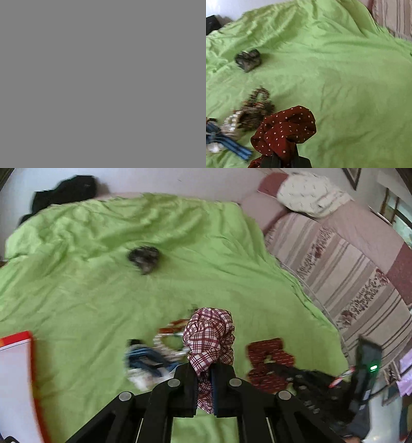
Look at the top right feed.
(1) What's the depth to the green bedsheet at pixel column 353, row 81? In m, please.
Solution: 0.289 m
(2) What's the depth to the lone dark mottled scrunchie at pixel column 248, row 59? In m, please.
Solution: 0.428 m
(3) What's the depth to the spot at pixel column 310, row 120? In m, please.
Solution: 0.127 m
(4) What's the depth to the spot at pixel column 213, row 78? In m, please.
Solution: 0.440 m
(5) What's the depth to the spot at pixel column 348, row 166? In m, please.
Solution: 0.152 m
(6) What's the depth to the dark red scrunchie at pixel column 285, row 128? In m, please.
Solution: 0.106 m
